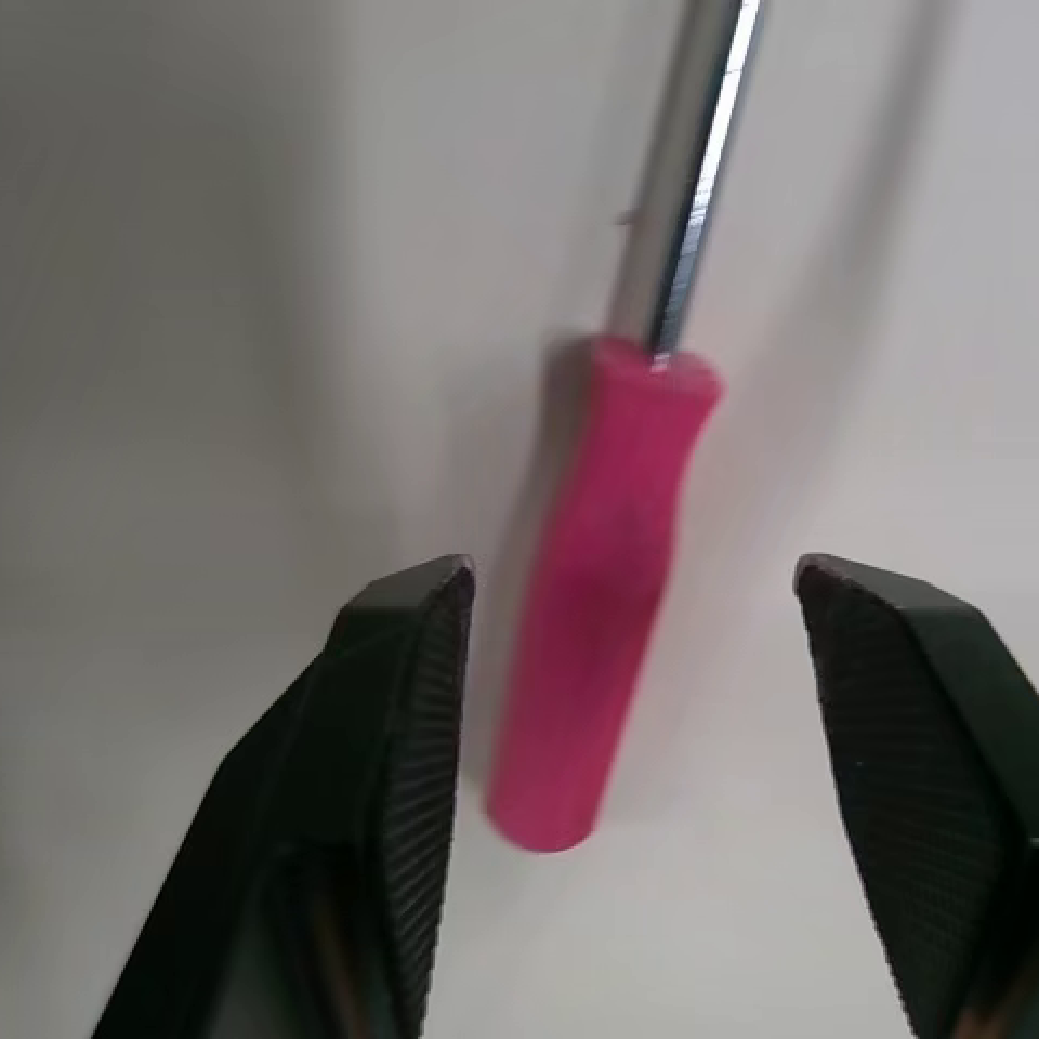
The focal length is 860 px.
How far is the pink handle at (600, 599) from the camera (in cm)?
12.6
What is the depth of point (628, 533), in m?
0.12
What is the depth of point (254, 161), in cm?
10.7
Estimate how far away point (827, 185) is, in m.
0.11
